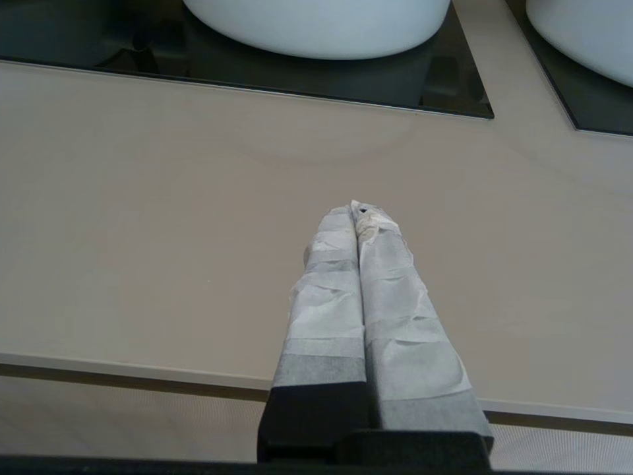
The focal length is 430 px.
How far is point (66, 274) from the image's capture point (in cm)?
27.5

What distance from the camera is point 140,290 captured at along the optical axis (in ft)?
0.892

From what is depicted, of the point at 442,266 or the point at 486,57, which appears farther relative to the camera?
the point at 486,57

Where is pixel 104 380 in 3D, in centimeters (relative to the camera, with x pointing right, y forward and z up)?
(-12.0, 24.1, -8.2)

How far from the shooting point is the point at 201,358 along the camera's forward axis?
0.247m

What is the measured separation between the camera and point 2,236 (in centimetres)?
29.1

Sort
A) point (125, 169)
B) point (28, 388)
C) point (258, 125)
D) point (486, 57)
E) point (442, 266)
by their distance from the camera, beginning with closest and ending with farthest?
point (28, 388)
point (442, 266)
point (125, 169)
point (258, 125)
point (486, 57)

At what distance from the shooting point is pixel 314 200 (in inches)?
13.02

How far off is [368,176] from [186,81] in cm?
21.1

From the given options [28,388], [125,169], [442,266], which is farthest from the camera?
[125,169]

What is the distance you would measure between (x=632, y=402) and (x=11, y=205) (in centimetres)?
42.9

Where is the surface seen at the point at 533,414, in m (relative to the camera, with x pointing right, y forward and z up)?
(0.125, 0.240, -0.101)

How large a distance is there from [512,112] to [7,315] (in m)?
0.453

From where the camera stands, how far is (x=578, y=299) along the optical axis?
11.34 inches

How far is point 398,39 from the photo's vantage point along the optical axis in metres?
0.445

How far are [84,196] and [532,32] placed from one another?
0.552 meters

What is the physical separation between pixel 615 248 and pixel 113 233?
372 mm

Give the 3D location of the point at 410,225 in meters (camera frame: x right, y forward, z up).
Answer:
(0.071, 0.319, 0.009)

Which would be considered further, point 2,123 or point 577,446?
point 2,123

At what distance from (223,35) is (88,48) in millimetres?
142

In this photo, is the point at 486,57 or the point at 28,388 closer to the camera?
the point at 28,388

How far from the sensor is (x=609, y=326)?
27.6cm

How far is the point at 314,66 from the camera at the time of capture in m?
0.449
